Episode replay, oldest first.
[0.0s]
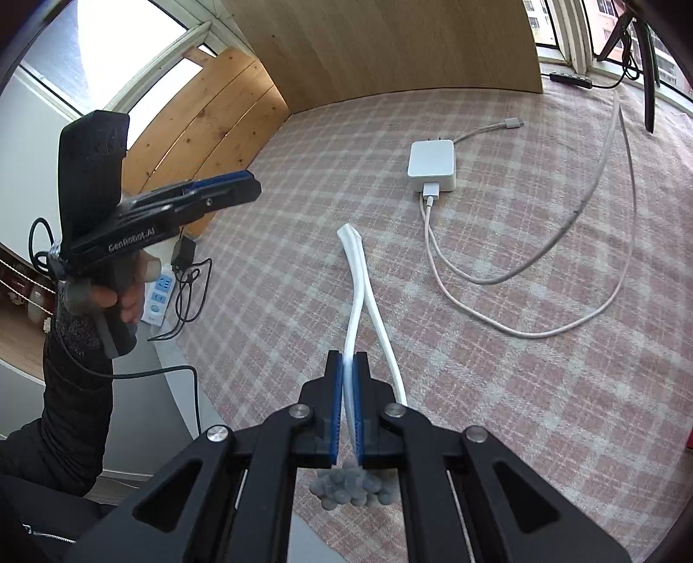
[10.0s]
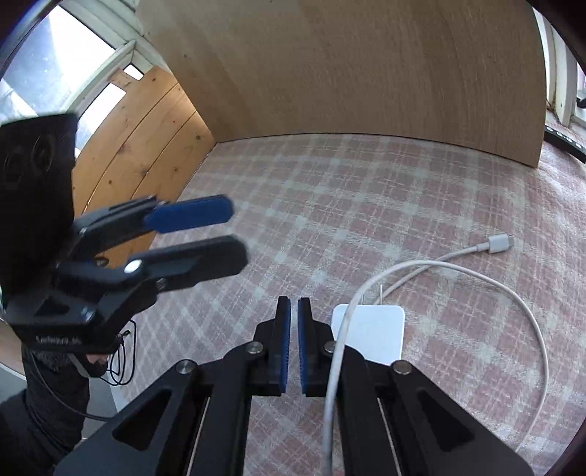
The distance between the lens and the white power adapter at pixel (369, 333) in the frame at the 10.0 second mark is 11.8 centimetres.
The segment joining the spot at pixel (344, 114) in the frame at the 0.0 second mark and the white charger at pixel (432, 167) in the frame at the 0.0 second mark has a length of 28.3 centimetres.
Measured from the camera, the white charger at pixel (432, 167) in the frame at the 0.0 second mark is 22.1 centimetres away.
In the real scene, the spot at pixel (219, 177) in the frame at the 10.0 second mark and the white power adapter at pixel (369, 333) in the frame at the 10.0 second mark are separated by 34.0 centimetres, point to point.
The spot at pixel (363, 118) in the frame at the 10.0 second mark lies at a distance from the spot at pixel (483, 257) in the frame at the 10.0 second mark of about 18.1 centimetres.
